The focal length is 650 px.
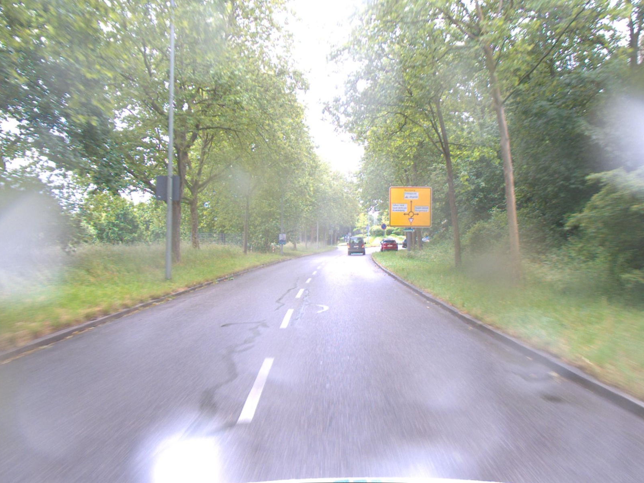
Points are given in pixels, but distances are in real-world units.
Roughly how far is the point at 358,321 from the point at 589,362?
5.59m

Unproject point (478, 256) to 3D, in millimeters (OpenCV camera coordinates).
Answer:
(6968, 618, 28733)

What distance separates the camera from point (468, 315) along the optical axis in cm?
1319

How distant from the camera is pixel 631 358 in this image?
7.57 m

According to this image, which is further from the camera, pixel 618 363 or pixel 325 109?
pixel 325 109

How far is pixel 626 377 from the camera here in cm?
683

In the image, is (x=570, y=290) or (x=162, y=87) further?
(x=162, y=87)

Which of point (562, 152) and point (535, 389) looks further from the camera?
point (562, 152)

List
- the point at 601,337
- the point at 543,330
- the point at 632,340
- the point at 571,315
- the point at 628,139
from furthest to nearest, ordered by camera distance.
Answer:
the point at 628,139 > the point at 571,315 > the point at 543,330 > the point at 601,337 > the point at 632,340

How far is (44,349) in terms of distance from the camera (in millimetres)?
9858

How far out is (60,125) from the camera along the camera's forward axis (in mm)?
19899

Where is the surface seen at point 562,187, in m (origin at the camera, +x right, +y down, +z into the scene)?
(7.68, -1.65, 20.49)

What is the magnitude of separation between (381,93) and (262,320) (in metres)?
15.6

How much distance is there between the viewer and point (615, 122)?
2000 cm

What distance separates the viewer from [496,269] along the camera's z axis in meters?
23.4

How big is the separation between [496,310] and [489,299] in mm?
2164

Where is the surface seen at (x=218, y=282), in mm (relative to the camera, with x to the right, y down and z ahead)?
(-3870, 1452, 24543)

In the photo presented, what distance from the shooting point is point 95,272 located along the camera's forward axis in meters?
21.7

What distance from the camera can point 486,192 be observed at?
125 feet

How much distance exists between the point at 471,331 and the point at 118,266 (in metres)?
17.8

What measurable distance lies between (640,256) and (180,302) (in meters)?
11.3

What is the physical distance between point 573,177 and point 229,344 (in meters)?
13.5

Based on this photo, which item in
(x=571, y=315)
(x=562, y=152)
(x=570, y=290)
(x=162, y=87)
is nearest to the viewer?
(x=571, y=315)
